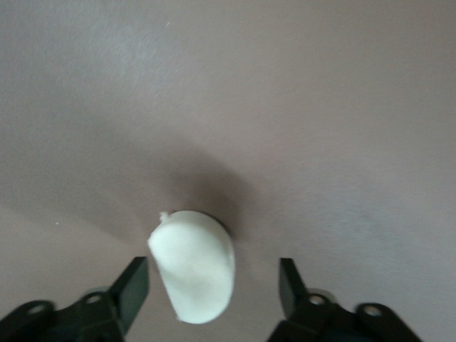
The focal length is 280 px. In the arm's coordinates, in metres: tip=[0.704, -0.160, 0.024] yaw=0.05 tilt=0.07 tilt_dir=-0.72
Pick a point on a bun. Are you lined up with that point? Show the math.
Bun: at (194, 265)
Spot straight below the gripper: (212, 278)
Offset right in the image ≈ -0.010 m
Offset up in the image ≈ 0.012 m
Image right, in the arm's axes = (cos(yaw), sin(yaw)) = (cos(0.05), sin(0.05)) = (0.999, 0.050)
Image up, in the arm's axes = (-sin(yaw), cos(yaw)) = (-0.050, 0.999)
Move = offset right × image right + offset up × image up = -0.010 × (0.999, 0.050) + 0.012 × (-0.050, 0.999) = (-0.011, 0.011) m
Target = tip + move = (0.704, -0.160) + (-0.011, 0.011) = (0.693, -0.149) m
Length of the move = √((-0.011)² + 0.011²) = 0.016 m
Lined up (within 0.02 m)? 0.016 < 0.02, so yes
